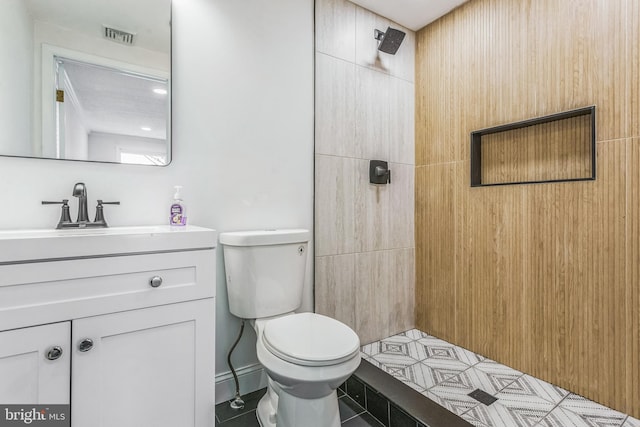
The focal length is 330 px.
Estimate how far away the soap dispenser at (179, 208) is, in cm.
145.9
